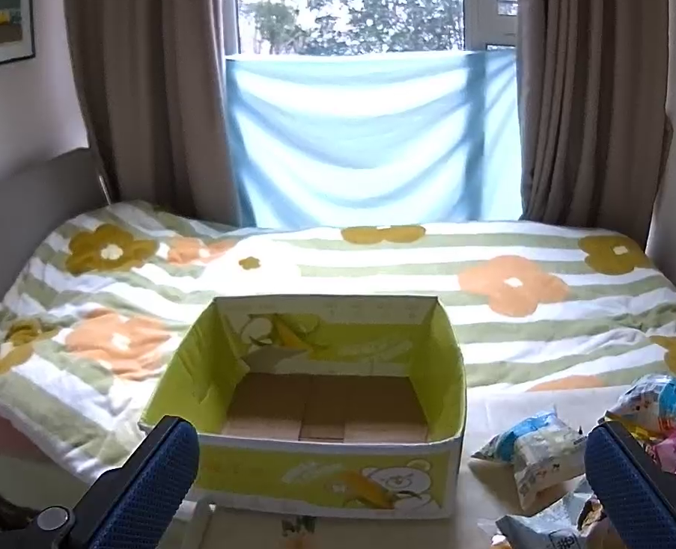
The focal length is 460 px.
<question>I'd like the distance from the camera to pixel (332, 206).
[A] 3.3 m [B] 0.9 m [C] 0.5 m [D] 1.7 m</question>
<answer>D</answer>
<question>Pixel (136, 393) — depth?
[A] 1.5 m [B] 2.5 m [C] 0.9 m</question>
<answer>C</answer>
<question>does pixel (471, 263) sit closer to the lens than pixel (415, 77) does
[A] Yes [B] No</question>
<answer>A</answer>
